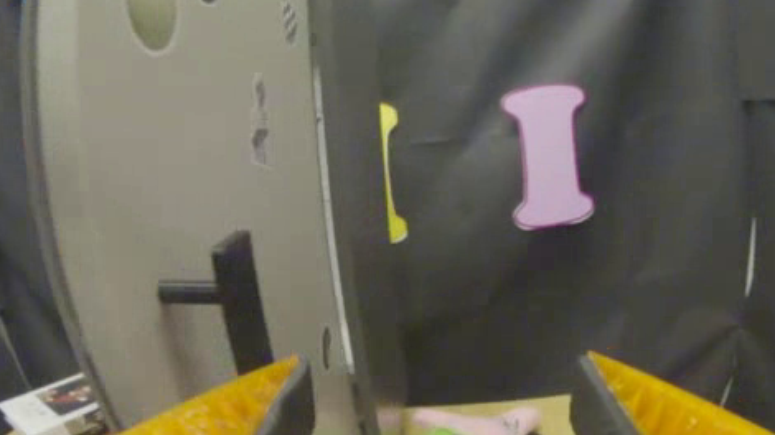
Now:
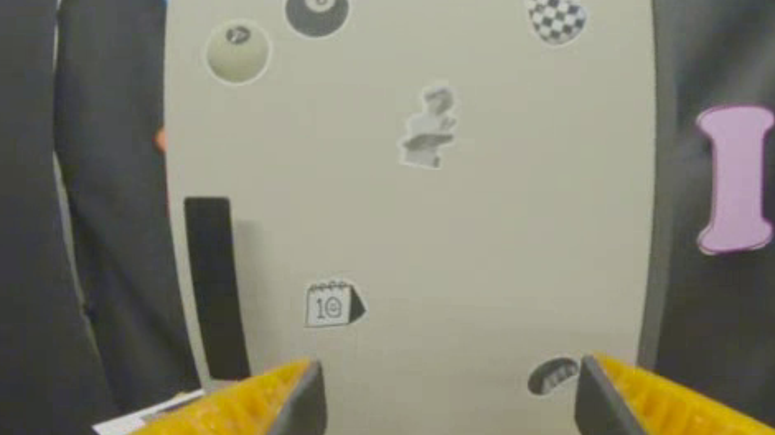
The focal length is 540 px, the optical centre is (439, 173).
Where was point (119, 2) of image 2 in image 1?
[1, 31]
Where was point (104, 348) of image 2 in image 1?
[17, 344]
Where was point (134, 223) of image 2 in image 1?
[24, 227]
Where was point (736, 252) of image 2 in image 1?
[556, 227]
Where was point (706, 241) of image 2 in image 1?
[522, 217]
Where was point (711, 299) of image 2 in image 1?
[539, 274]
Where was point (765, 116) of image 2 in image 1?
[574, 93]
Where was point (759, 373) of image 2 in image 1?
[607, 344]
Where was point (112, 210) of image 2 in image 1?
[8, 219]
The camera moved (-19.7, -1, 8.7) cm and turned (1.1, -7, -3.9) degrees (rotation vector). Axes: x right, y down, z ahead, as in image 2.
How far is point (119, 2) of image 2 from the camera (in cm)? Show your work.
Match in image 1: (1, 31)
Lens distortion: too large to triangulate
Depth by eye ≈ 95.2 cm
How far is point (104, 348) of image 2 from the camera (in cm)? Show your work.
Match in image 1: (17, 344)
Lens distortion: too large to triangulate
Depth by eye ≈ 100.8 cm
